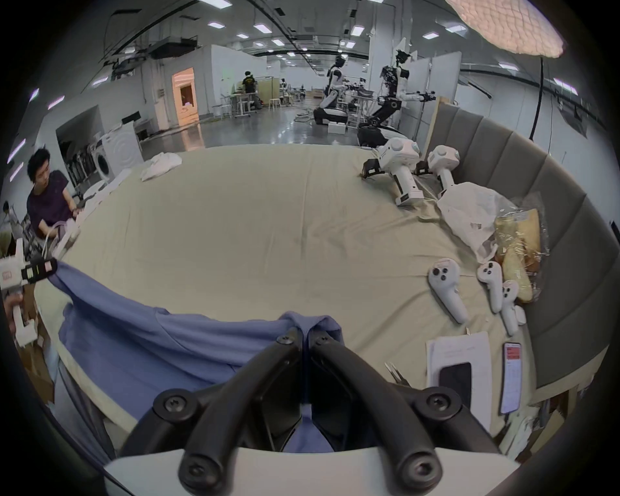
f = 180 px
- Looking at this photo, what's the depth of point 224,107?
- about 174.7in
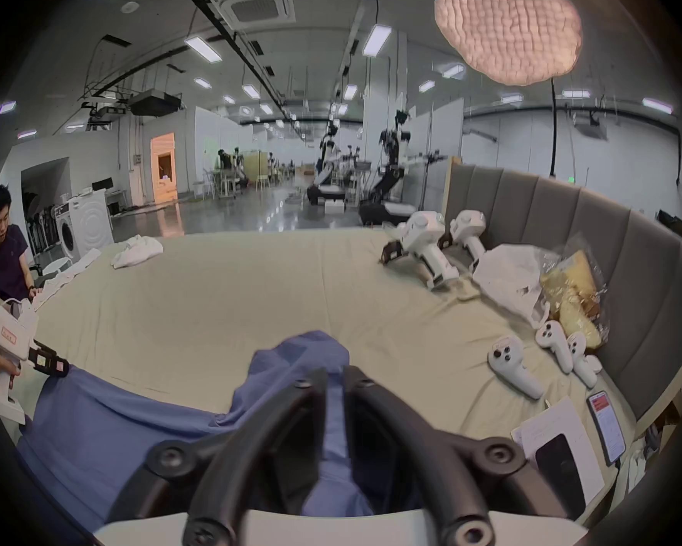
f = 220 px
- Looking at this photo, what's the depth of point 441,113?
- about 89.5in
